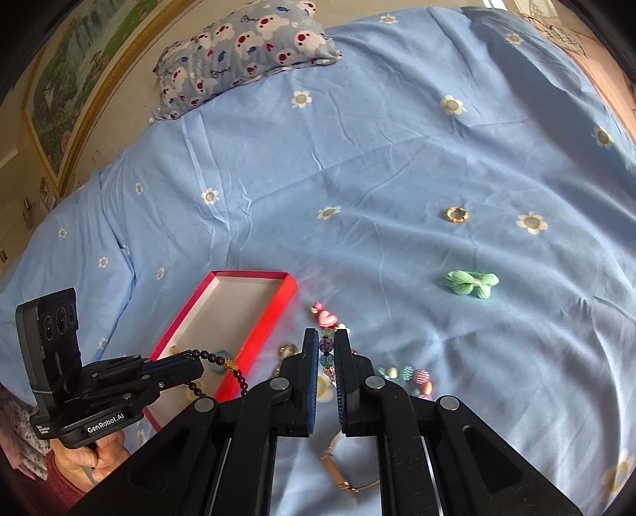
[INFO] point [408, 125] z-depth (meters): 0.392
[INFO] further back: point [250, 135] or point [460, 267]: point [250, 135]
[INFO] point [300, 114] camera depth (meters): 0.464
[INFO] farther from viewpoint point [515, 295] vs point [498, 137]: point [498, 137]
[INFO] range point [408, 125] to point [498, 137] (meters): 0.179
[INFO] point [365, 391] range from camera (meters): 0.076
